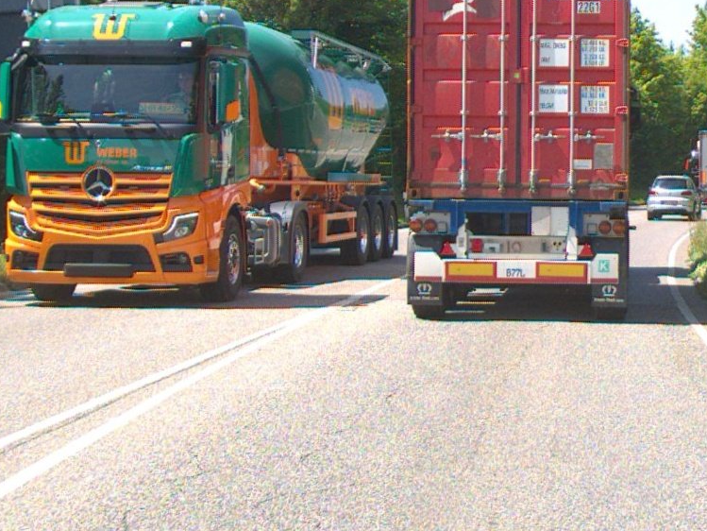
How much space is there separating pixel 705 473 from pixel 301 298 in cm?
1198

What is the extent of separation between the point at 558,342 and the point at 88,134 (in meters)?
7.55

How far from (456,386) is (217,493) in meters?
3.72

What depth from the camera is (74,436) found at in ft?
30.2

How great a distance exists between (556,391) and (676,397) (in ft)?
2.77

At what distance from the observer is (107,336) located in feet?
49.3

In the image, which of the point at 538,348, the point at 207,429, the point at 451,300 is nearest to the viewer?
the point at 207,429

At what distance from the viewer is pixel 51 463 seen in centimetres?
842

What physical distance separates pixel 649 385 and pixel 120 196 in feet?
32.0

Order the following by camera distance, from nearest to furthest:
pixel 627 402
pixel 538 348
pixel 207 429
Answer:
pixel 207 429
pixel 627 402
pixel 538 348

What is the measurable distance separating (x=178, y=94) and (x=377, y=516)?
14471 millimetres

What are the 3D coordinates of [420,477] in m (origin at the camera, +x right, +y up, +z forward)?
(0.34, -1.02, 7.76)

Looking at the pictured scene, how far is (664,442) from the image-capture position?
8.72m

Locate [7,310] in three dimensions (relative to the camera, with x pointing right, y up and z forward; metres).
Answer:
(-3.92, -0.48, 18.05)

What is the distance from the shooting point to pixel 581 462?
26.8 ft

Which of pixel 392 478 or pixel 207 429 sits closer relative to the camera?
pixel 392 478

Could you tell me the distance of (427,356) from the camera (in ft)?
43.0

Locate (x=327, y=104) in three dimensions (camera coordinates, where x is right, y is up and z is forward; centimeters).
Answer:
(-42, 244, 2445)

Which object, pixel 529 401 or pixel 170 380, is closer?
pixel 529 401

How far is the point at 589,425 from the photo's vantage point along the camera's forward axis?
30.7ft

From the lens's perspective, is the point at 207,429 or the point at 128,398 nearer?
the point at 207,429

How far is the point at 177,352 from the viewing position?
13617 mm

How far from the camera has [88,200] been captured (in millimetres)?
19409
